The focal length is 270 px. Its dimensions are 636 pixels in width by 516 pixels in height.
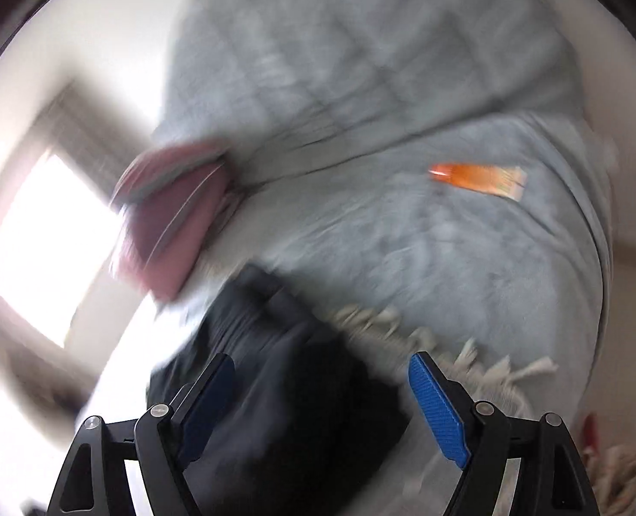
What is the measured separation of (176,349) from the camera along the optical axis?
544 mm

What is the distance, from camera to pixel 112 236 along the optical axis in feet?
6.363

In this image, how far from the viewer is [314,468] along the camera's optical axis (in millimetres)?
127

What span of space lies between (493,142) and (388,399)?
1.004 ft

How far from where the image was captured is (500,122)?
0.799 feet

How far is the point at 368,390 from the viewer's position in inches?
5.82

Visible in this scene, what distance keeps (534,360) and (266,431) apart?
0.183 metres

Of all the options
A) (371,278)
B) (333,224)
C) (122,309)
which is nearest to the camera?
(371,278)

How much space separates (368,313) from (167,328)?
2.203 feet

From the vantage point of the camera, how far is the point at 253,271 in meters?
0.328

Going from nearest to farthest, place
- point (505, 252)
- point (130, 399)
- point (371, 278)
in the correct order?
point (505, 252), point (371, 278), point (130, 399)

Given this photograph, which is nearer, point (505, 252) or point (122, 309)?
point (505, 252)

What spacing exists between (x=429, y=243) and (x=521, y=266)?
10.5 centimetres

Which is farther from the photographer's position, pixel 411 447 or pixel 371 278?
pixel 371 278

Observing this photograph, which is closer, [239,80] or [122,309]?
[239,80]

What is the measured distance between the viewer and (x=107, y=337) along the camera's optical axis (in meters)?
1.757

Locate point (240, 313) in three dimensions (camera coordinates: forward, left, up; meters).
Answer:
(0.256, 0.078, -0.055)

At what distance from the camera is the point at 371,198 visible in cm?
39.4

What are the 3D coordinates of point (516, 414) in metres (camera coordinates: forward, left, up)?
(0.111, -0.127, -0.096)

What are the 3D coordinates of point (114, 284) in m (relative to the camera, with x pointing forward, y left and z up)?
(1.848, 1.817, -0.187)

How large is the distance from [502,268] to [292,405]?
7.75 inches

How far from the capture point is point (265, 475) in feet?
0.393

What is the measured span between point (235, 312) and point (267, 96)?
0.487 m
